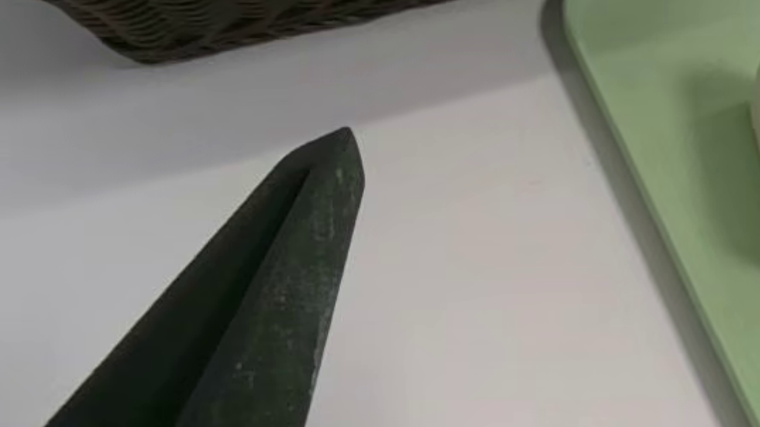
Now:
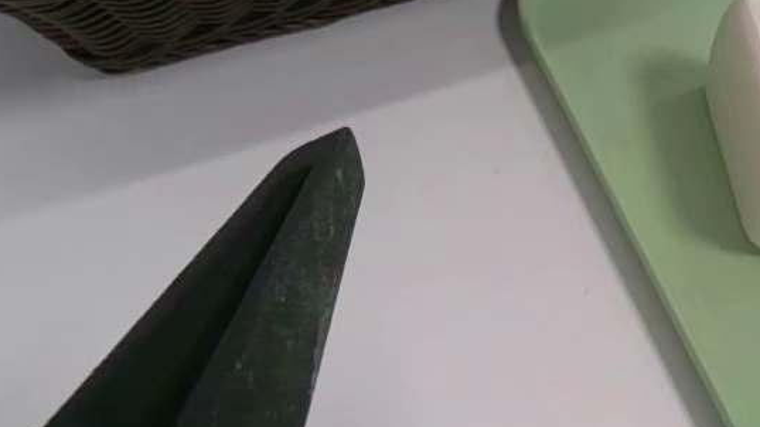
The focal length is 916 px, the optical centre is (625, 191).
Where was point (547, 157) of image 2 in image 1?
[587, 169]
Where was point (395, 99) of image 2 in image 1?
[434, 103]
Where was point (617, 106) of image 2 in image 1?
[660, 119]
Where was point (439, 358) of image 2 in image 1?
[476, 373]
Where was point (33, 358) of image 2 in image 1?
[62, 357]
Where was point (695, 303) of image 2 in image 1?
[736, 326]
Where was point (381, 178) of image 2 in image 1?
[419, 184]
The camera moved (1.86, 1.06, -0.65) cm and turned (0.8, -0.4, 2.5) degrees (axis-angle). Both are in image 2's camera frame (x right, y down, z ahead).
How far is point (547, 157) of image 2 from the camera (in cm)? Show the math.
In image 1: (587, 169)
Lens distortion: small
Without the rotation = (587, 169) rotated by (-0.8, 0.4, -2.5) degrees = (593, 183)
Disparity in x = 593 - 547 = 46 px
Pixels from centre = 593 - 625 = -32 px
Depth = (focal length * move right - pixels from centre * move ahead) / disparity = (916 * 1.86 - (-32) * (-0.65)) / 46 = (1703.76 - 20.8) / 46 = 1682.96 / 46 = 36.6 cm
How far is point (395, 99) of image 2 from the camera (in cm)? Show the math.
In image 1: (434, 103)
Lens distortion: small
Without the rotation = (434, 103) rotated by (-0.8, 0.4, -2.5) degrees = (438, 124)
Disparity in x = 438 - 395 = 43 px
Pixels from centre = 438 - 625 = -187 px
Depth = (focal length * move right - pixels from centre * move ahead) / disparity = (916 * 1.86 - (-187) * (-0.65)) / 43 = (1703.76 - 121.55) / 43 = 1582.21 / 43 = 36.8 cm
